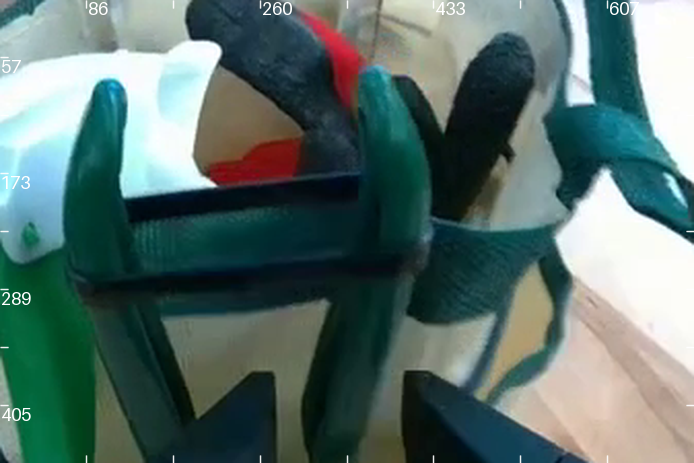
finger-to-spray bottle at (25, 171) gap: 6.1 cm
